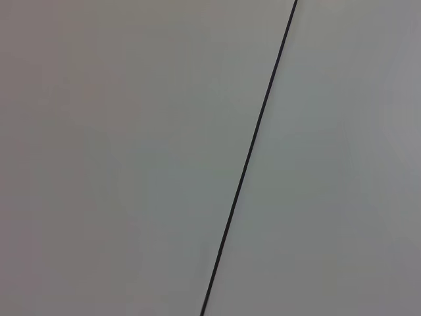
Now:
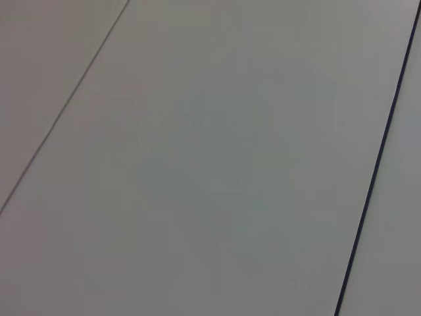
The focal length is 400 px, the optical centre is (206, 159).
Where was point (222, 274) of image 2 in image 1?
[122, 220]
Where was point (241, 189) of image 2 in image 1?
[140, 144]
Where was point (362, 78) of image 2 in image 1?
[249, 46]
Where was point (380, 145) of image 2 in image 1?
[261, 106]
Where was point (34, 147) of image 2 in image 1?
out of view
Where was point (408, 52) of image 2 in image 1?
[288, 25]
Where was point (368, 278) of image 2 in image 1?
[247, 217]
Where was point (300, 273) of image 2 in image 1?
[191, 216]
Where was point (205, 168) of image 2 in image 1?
[106, 124]
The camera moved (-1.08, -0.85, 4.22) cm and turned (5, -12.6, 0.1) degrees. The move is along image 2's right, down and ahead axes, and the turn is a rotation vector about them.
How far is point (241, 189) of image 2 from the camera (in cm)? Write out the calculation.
In image 1: (140, 144)
Lens distortion: small
With the camera's turn undone = (140, 144) rotated by (-5, 12.6, -0.1) degrees = (229, 179)
Parallax in x = 229 - 241 = -12 px
Pixels from centre = 229 - 206 = 23 px
Depth = (focal length × move right - pixels from centre × move ahead) / parallax = (400 × (-1.08) - 23 × 4.22) / (-12) = (-432 - 97.06) / (-12) = -529.06 / (-12) = 44.1 cm
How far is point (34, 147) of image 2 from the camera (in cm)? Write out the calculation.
In image 1: out of view, so can't triangulate
Depth ≈ 48.1 cm
